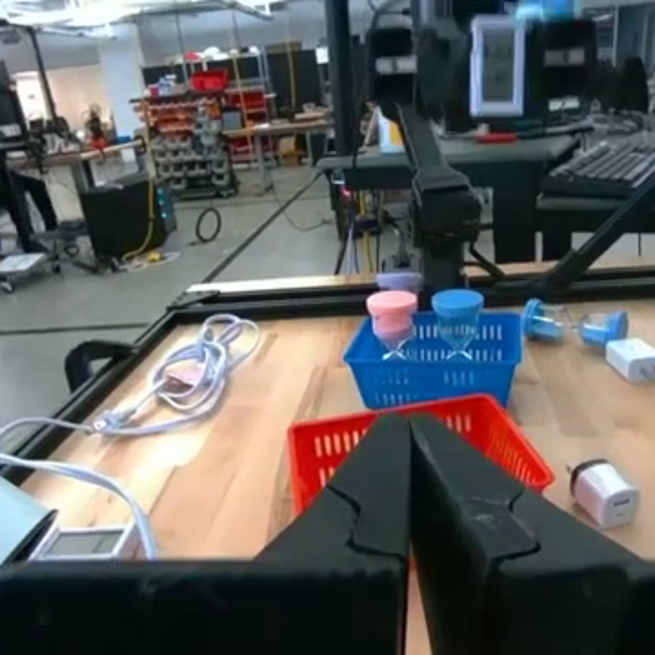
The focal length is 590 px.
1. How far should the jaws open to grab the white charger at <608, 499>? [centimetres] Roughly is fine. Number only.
3
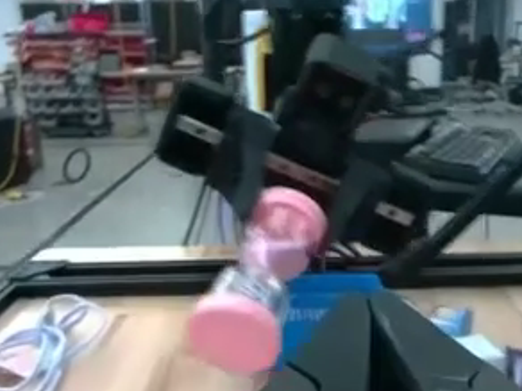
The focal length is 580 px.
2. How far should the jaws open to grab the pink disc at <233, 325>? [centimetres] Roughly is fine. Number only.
4
